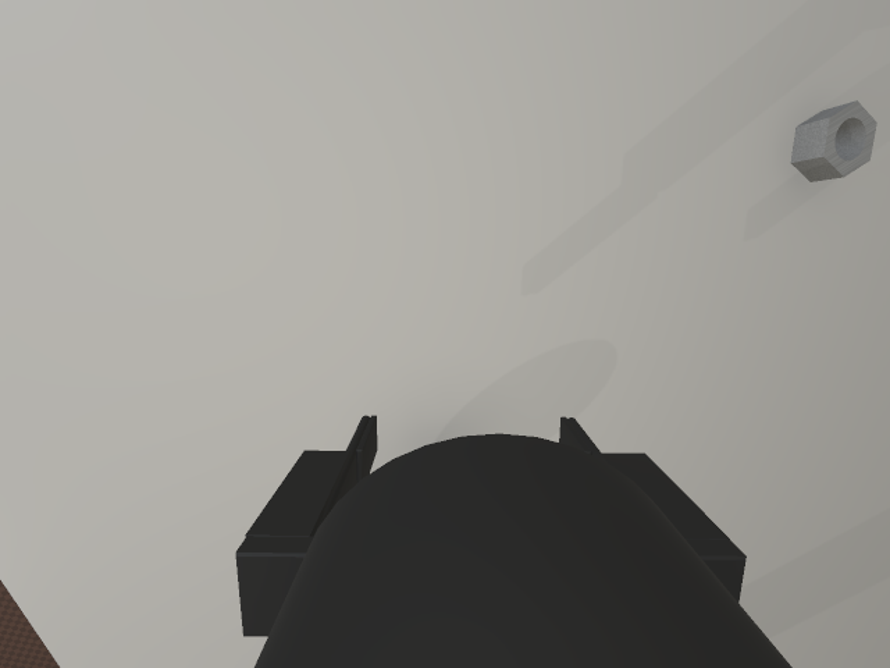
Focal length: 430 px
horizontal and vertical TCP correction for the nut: Right 18.3 cm and up 12.6 cm.
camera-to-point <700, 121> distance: 21.8 cm.
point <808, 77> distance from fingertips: 26.1 cm.
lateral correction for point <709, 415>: Right.
